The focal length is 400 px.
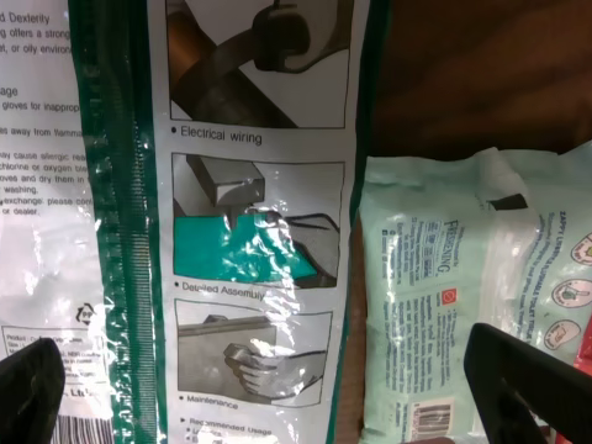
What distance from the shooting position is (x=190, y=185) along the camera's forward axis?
112 mm

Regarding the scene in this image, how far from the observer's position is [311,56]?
4.06 inches

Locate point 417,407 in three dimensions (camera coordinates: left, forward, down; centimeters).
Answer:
(-4.5, 15.5, 7.0)

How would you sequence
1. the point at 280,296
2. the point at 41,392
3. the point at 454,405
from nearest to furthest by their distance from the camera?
the point at 41,392, the point at 280,296, the point at 454,405

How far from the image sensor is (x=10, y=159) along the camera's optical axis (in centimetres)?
10.8

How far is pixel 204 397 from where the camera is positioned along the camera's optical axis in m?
0.139

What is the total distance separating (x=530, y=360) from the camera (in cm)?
7.9

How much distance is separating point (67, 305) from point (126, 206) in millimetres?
43

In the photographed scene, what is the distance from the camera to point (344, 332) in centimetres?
13.4

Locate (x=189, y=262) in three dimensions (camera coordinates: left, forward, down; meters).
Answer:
(0.033, 0.121, 0.012)

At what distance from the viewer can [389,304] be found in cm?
13.7

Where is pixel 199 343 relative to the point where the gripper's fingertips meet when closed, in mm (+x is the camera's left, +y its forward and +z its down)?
(22, 37, 6)

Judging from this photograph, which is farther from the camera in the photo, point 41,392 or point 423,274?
point 423,274

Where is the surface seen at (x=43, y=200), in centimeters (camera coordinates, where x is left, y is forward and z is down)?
(7.6, 11.3, -0.7)

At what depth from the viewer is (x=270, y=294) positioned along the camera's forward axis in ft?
0.408

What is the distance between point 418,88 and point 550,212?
0.182ft

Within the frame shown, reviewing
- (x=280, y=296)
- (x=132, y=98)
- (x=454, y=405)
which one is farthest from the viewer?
(x=454, y=405)

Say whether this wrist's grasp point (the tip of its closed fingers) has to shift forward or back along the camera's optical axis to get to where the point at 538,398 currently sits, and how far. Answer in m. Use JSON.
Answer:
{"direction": "back", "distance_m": 0.017}

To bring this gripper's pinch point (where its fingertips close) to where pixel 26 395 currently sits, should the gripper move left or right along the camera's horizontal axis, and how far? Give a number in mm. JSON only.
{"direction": "left", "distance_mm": 45}

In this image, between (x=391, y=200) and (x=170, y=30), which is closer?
(x=170, y=30)

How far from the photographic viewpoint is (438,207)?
0.417 ft

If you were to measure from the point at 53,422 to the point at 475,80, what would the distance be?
0.509 feet

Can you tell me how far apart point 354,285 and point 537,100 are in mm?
88

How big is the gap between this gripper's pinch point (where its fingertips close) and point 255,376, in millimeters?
45

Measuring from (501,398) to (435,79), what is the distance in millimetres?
95

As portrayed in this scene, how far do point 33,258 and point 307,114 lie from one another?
96 millimetres

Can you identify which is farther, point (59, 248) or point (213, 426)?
point (213, 426)
